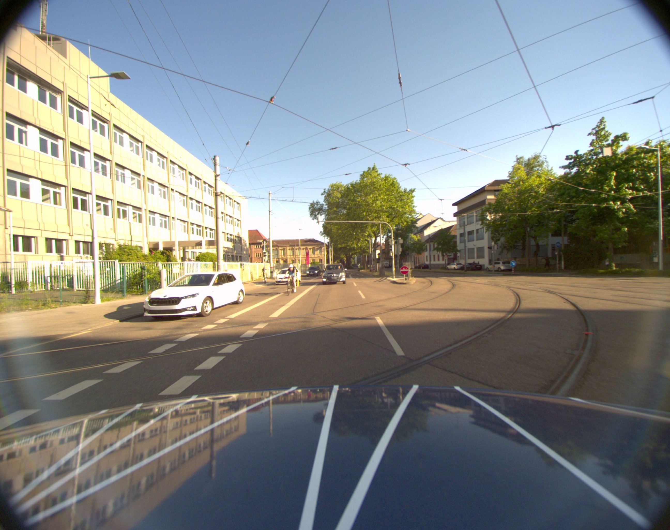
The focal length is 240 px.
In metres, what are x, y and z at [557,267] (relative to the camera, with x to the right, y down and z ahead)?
(29.33, -0.06, 31.23)

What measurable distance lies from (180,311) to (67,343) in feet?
7.55

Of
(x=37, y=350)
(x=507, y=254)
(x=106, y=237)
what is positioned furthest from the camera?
(x=507, y=254)

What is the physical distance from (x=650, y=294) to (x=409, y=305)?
11277 mm

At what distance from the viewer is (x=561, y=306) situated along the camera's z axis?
27.7ft

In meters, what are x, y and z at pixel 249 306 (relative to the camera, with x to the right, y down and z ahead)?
(-3.73, 1.65, 10.13)

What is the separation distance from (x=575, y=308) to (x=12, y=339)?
1662 centimetres

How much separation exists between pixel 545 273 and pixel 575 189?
10.5 m

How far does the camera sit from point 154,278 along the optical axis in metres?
14.5

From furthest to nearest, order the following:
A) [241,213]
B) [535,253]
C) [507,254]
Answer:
[241,213] → [507,254] → [535,253]

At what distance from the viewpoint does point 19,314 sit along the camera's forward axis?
9.23 m

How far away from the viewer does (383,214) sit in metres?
29.0

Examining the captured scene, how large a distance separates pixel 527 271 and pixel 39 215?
52.0m

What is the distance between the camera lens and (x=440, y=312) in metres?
7.87

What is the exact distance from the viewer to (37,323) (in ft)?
24.6

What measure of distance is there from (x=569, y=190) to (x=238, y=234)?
62922mm

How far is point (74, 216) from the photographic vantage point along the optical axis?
78.1ft

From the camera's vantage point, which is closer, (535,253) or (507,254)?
(535,253)

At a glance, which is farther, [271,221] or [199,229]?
[199,229]

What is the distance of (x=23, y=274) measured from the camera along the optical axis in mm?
14619

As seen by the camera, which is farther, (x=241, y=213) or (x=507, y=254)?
(x=241, y=213)

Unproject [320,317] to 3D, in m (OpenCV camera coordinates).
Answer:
(-0.51, 1.57, 7.40)

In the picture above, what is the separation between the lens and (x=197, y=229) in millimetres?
46827
